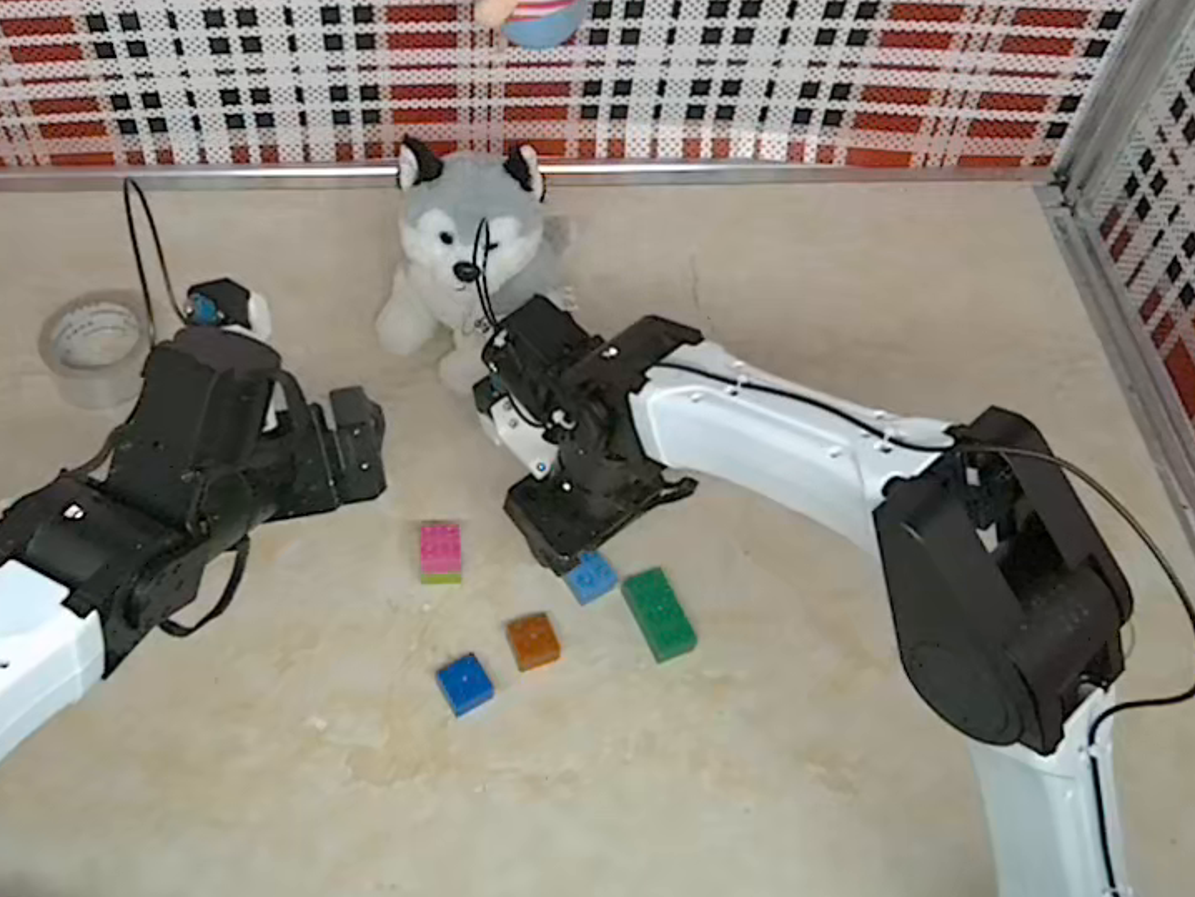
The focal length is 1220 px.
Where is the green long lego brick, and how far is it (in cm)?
(654, 606), 93.0 cm
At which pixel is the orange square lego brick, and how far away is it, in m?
(531, 639), 0.912 m
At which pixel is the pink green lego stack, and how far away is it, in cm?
(443, 553), 94.1 cm
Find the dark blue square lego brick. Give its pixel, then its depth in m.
(465, 683), 0.886 m
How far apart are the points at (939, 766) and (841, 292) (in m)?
0.426
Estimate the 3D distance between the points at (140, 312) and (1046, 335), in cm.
82.4
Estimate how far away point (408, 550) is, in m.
0.961
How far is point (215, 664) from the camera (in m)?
0.916
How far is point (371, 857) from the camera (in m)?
0.837
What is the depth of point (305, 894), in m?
0.819
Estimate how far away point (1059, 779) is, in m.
0.565
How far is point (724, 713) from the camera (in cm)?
89.3
